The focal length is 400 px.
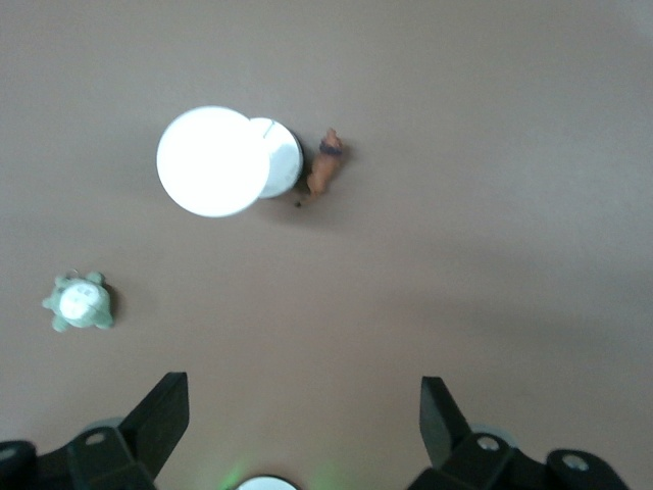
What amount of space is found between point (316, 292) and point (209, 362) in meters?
0.234

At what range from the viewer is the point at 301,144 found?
623mm

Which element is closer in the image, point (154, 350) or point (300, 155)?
point (300, 155)

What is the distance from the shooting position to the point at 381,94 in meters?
0.600

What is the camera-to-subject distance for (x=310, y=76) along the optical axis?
60.4cm

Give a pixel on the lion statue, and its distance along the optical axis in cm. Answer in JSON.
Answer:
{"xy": [324, 173], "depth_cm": 57.6}

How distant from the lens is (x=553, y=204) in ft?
1.988

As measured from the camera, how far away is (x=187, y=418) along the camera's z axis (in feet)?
0.500

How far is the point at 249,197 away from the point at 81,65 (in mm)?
447

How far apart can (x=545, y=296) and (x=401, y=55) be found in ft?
1.439

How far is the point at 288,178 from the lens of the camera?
60.0 cm

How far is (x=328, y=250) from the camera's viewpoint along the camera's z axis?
0.648m

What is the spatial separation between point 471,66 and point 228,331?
57.6cm

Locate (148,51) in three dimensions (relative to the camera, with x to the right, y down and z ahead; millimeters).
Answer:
(-286, -312, 618)

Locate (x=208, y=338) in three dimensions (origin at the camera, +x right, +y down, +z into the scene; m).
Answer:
(-0.212, 0.156, 0.692)

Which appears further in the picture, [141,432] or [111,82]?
[111,82]

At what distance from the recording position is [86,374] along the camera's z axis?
28.56 inches

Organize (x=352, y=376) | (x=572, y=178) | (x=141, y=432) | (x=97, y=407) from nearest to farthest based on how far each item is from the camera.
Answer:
(x=141, y=432), (x=572, y=178), (x=352, y=376), (x=97, y=407)
